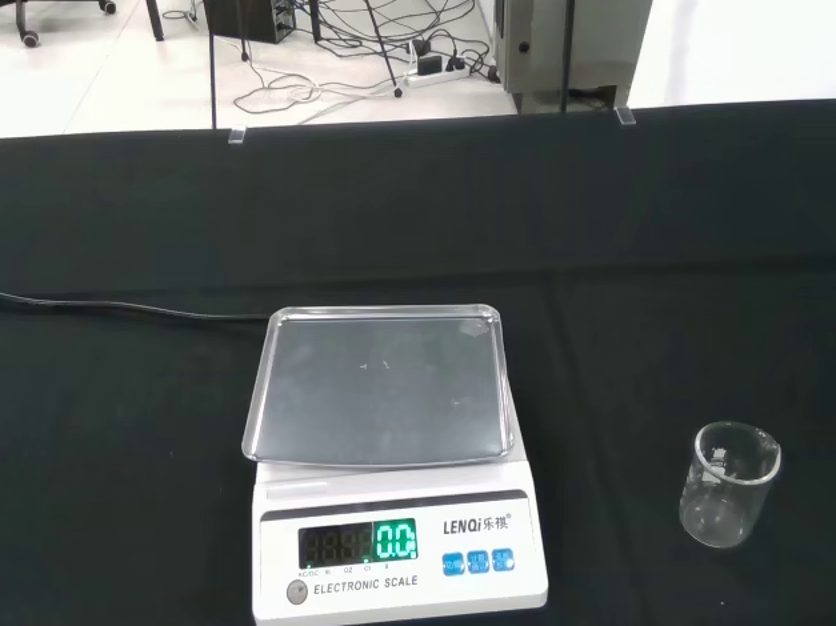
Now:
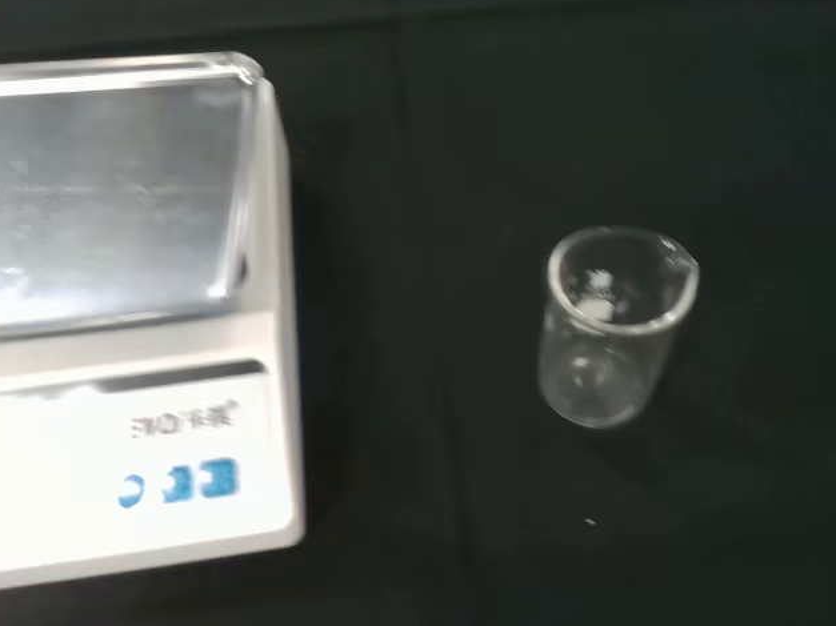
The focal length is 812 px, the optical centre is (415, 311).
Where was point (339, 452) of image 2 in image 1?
[557, 554]
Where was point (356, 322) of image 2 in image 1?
[554, 473]
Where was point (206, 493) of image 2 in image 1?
[496, 568]
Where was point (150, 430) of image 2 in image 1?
[462, 528]
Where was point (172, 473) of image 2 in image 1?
[477, 555]
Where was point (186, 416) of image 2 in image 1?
[482, 521]
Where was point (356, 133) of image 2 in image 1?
[534, 348]
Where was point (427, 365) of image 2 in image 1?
[604, 503]
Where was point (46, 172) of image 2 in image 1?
[381, 372]
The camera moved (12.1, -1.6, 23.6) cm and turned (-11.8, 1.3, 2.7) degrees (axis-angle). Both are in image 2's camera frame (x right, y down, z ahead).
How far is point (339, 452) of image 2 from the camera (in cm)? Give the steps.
In image 1: (557, 554)
Lens distortion: small
Without the rotation = (557, 554) rotated by (11.8, -1.3, -2.7) degrees = (540, 373)
Disparity in x = 540 - 339 = 201 px
Pixels from centre = 540 - 415 = 125 px
Depth = (focal length * move right - pixels from centre * move ahead) / disparity = (812 * 12.1 - 125 * 23.6) / 201 = (9825.2 - 2950) / 201 = 6875.2 / 201 = 34.2 cm
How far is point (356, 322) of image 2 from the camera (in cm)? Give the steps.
In image 1: (554, 473)
Lens distortion: small
Without the rotation = (554, 473) rotated by (11.8, -1.3, -2.7) degrees = (536, 297)
Disparity in x = 536 - 356 = 180 px
Pixels from centre = 536 - 415 = 121 px
Depth = (focal length * move right - pixels from centre * move ahead) / disparity = (812 * 12.1 - 121 * 23.6) / 180 = (9825.2 - 2855.6) / 180 = 6969.6 / 180 = 38.7 cm
